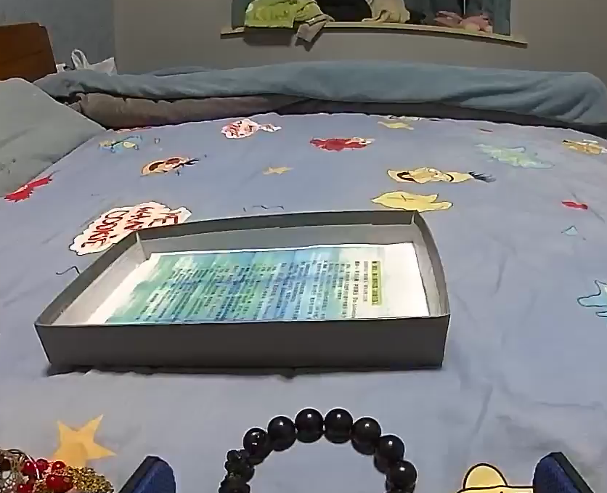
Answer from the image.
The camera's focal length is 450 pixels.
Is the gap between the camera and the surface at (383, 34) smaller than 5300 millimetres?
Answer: yep
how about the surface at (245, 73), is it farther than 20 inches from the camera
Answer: yep
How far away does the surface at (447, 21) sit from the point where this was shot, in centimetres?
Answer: about 239.3 centimetres
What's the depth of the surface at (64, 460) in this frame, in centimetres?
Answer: about 22.0 centimetres
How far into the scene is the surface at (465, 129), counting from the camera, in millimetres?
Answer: about 1019 millimetres
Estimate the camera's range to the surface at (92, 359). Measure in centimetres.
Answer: about 29.0 centimetres
